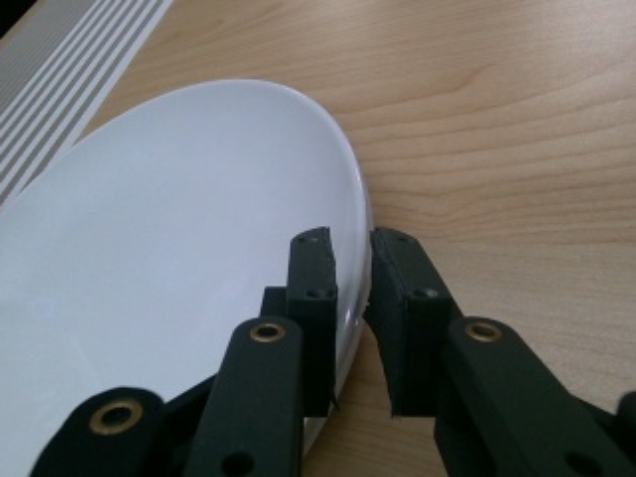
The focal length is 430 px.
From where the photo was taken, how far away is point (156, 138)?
205mm

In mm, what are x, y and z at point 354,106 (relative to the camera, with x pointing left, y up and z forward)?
(-17, 60, 198)

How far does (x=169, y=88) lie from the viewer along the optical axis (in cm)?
28.2

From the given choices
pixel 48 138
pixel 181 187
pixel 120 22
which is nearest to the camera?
pixel 181 187

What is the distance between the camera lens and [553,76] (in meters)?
0.161

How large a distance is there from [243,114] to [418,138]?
0.241ft

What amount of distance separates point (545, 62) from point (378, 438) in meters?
0.149

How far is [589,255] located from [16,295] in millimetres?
226

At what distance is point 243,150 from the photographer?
18.4 cm

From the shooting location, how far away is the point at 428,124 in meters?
0.174

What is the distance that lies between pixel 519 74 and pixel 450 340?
5.49 inches

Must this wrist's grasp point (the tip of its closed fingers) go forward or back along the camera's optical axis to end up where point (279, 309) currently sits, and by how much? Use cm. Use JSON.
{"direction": "back", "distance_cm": 3.1}

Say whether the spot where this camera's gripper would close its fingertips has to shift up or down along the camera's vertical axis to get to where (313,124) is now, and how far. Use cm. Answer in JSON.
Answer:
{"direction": "up", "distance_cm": 4.7}

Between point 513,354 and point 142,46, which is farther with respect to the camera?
point 142,46

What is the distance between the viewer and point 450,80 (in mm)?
182

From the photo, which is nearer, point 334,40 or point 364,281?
point 364,281

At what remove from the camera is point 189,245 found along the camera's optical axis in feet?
0.610

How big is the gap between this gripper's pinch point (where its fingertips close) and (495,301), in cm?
4.7

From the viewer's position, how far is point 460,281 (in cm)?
13.3

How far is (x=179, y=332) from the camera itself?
0.556 feet

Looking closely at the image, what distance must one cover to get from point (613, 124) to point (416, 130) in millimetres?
66

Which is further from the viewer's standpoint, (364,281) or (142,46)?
(142,46)

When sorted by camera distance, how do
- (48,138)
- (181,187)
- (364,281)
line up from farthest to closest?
(48,138) > (181,187) > (364,281)

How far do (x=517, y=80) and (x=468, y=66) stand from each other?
23mm

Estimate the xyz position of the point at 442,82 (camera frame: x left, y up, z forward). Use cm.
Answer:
(-5.3, 6.6, 18.3)

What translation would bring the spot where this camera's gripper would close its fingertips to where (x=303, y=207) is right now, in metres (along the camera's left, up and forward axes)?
(0.013, 0.018, 0.044)

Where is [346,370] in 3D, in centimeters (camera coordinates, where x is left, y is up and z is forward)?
(-0.6, -3.0, 9.7)
